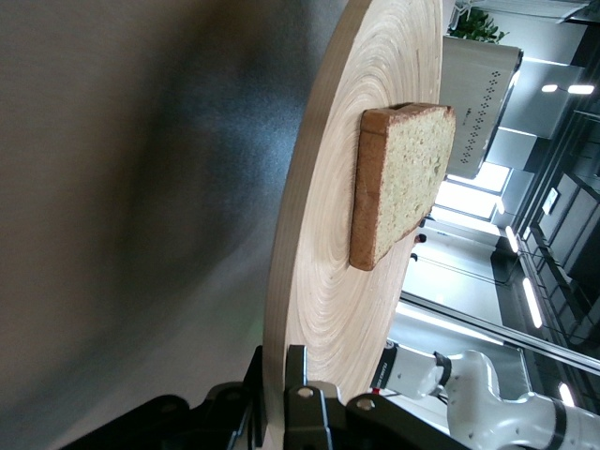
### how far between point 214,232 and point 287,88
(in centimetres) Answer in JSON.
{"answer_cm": 9.4}

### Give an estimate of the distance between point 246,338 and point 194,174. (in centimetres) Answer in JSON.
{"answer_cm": 16.1}

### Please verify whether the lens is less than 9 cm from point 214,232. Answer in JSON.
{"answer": false}

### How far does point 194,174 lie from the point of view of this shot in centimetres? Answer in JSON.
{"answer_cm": 15.0}

